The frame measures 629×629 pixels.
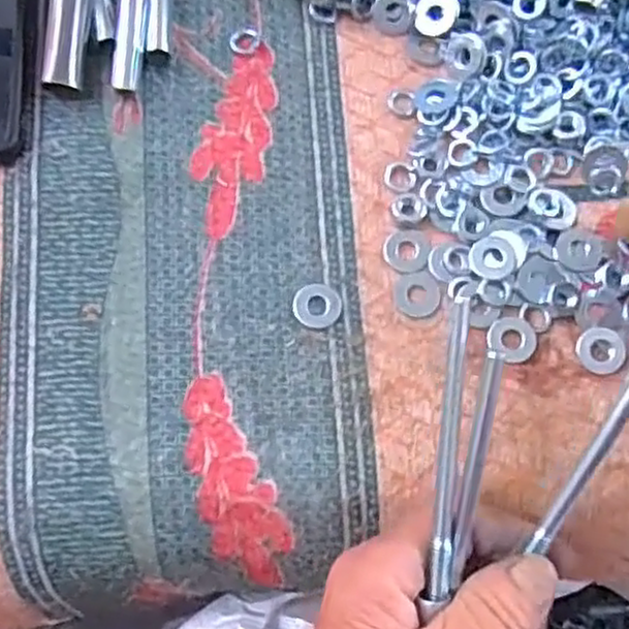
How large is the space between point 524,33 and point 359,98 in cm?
7.3

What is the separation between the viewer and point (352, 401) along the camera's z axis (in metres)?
0.288

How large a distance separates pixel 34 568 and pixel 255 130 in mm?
194

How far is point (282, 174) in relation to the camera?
12.44 inches

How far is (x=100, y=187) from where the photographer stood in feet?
1.008

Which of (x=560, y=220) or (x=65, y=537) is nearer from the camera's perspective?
(x=65, y=537)

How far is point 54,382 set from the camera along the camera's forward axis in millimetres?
287

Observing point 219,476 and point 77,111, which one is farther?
point 77,111

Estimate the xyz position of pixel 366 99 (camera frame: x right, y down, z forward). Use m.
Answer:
(0.022, -0.093, 0.325)

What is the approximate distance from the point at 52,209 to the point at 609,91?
0.235 meters

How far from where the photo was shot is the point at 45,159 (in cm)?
30.7

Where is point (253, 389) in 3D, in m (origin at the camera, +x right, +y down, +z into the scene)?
(-0.023, 0.029, 0.290)

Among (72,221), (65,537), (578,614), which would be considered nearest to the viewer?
(65,537)

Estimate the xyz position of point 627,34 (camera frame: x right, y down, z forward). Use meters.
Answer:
(0.131, -0.117, 0.313)

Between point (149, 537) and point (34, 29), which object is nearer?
point (149, 537)

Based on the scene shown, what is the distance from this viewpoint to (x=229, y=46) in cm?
32.9

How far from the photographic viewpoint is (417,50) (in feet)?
1.090

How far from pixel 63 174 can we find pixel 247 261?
0.273 ft

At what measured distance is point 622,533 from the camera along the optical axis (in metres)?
0.288

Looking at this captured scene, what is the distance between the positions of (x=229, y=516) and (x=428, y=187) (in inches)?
6.05

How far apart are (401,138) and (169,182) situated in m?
0.099

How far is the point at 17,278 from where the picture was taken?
0.972 ft

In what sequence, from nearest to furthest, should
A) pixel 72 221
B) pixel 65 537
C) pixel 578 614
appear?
pixel 65 537
pixel 72 221
pixel 578 614
